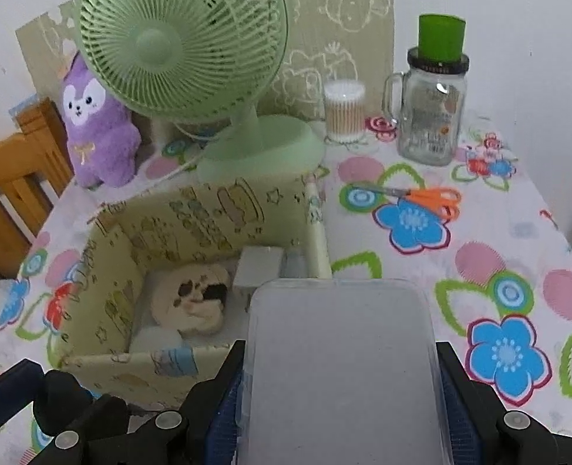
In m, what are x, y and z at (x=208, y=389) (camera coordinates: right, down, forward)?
(-0.022, 0.042, 0.091)

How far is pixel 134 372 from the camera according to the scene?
7.91 inches

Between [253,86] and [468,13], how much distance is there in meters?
0.35

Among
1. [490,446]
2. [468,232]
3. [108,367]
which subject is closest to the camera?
[490,446]

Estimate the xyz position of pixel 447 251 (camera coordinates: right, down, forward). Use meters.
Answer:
(0.162, 0.018, 0.338)

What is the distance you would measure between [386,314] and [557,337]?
0.27 meters

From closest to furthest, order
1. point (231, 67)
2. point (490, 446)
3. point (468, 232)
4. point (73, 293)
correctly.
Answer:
point (490, 446) → point (73, 293) → point (231, 67) → point (468, 232)

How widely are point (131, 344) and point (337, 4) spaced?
481mm

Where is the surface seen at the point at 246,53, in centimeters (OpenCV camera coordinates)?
(-3.8, -15.2, 28.2)

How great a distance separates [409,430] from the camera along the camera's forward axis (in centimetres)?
8.0

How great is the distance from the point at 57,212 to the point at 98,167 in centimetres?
11.0

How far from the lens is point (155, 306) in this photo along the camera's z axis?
0.33m

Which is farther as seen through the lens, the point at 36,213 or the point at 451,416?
the point at 36,213

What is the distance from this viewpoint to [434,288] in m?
0.31

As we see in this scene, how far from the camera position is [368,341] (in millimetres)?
98

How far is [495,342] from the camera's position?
0.859ft

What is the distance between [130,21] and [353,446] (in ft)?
1.08

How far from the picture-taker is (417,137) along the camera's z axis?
41.2cm

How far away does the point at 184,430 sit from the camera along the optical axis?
0.245 feet

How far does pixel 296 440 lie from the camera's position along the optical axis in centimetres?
8.3

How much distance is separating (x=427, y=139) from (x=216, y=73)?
0.26 metres

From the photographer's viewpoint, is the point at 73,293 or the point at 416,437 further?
the point at 73,293
